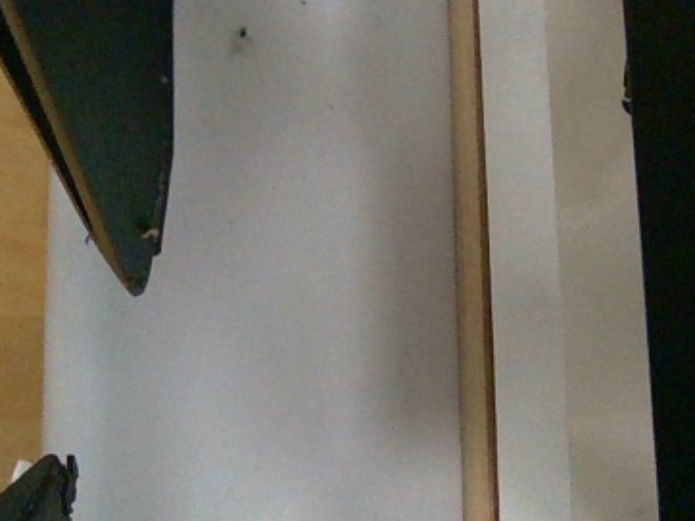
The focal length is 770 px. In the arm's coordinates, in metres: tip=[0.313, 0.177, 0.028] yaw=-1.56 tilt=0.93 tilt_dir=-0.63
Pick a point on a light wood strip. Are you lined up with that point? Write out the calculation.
Light wood strip: at (467, 295)
Going straight down, the gripper lands at: (2, 434)
Gap right in the picture: about 0.175 m
Gap up in the picture: about 0.056 m
Picture right, in the arm's axes = (cos(yaw), sin(yaw)) = (cos(-1.56), sin(-1.56)) = (0.011, -1.000)
Picture up, in the arm's axes = (-sin(yaw), cos(yaw)) = (1.000, 0.011)
Move = gap right * picture right + gap up * picture up = 0.175 * (0.011, -1.000) + 0.056 * (1.000, 0.011) = (0.058, -0.174) m
Target = tip + move = (0.313, 0.177) + (0.058, -0.174) = (0.371, 0.003) m
Length of the move = sqrt(0.058^2 + (-0.174)^2) = 0.183 m
Lined up (within 0.02 m)? 0.183 >= 0.02, so no
